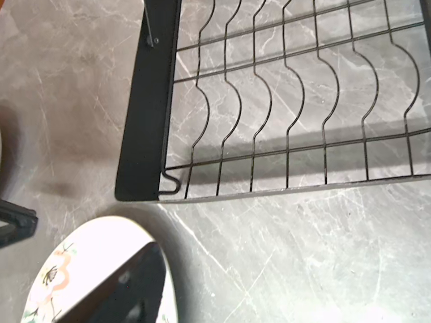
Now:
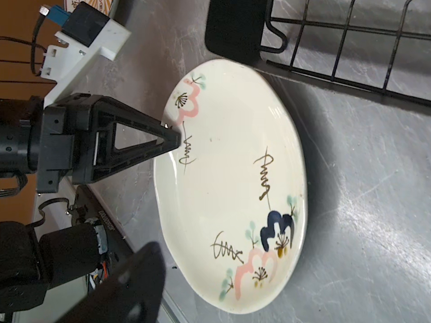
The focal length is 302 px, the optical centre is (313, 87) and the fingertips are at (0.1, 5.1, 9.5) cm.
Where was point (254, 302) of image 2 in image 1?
out of view
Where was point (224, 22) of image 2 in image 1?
[129, 180]
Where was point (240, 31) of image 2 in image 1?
[142, 183]
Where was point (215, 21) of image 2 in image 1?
[122, 179]
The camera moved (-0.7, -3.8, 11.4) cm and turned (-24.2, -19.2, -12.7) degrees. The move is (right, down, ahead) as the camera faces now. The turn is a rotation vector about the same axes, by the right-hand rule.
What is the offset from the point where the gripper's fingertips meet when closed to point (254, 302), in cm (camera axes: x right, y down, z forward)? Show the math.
In image 1: out of view, so can't triangulate
Depth by eye ~ 24.0 cm
Right of the camera ~ -4.7 cm
Down from the camera ~ 15.9 cm
Offset = (right, down, depth) - fingertips = (-4.7, 15.9, 24.0) - (0.1, 5.1, 9.5) = (-4.8, 10.8, 14.5) cm
Is that point where the fingertips would close? no
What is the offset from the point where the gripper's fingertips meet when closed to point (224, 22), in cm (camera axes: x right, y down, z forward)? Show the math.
In image 1: (129, 180)
Lens distortion: small
Corrected for the turn = (129, 180) rotated by (24.2, 19.2, 12.7) degrees = (250, 20)
Parallax in x = 250 - 224 = 26 px
Pixels from centre = 250 - 313 = -63 px
Depth = (focal length * move right - pixels from centre * move ahead) / parallax = (302 * (-0.7) - (-63) * 11.4) / 26 = (-211.4 - (-718.2)) / 26 = 506.8 / 26 = 19.5 cm
Right of the camera ~ -5.8 cm
Down from the camera ~ -4.0 cm
Offset = (right, down, depth) - fingertips = (-5.8, -4.0, 19.5) - (0.1, 5.1, 9.5) = (-5.9, -9.1, 10.0) cm
Is that point where the fingertips would close? no
